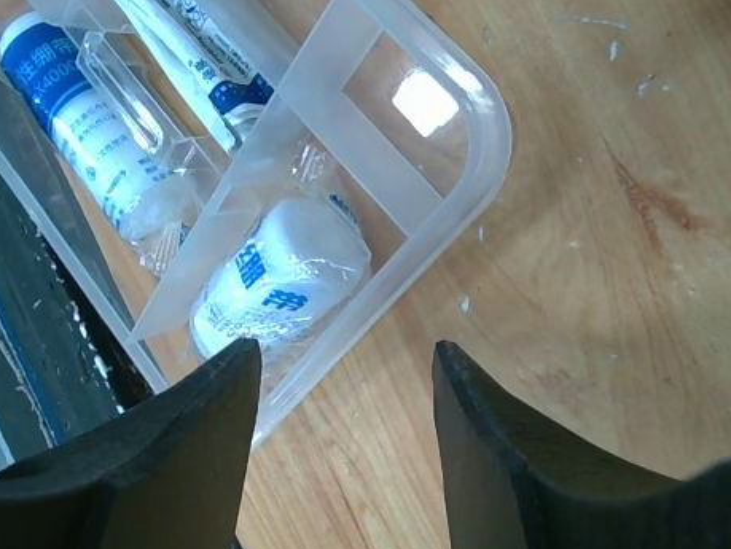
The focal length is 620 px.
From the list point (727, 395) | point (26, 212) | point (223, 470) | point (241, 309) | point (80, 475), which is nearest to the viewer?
point (80, 475)

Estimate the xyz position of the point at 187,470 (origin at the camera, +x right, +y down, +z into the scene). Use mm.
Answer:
(-27, 29, 93)

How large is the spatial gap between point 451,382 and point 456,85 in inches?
3.29

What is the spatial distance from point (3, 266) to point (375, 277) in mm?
226

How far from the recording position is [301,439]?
22.4 centimetres

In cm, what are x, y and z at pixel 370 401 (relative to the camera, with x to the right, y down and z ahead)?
(0.2, 4.1, 20.2)

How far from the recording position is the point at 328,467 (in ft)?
0.719

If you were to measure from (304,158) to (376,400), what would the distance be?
0.262 feet

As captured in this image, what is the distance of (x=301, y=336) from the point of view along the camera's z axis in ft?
0.598

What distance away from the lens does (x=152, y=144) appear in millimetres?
188

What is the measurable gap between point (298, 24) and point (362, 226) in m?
0.063

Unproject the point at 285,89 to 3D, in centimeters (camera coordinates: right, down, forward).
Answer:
(-2.2, -5.1, 17.1)

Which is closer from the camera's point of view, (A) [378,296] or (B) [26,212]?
(A) [378,296]

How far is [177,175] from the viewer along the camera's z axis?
189 mm

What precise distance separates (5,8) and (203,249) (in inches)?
6.30

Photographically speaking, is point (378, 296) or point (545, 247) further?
point (378, 296)

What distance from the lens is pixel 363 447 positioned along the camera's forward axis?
0.684ft

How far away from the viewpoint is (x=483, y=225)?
0.546 feet

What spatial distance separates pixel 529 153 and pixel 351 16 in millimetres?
64

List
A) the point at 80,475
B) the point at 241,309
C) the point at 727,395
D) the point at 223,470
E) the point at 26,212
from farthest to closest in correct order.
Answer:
the point at 26,212
the point at 241,309
the point at 727,395
the point at 223,470
the point at 80,475

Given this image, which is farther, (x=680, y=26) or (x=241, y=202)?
(x=241, y=202)

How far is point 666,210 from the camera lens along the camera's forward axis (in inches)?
5.56

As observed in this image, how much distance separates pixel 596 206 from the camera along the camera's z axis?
149 mm
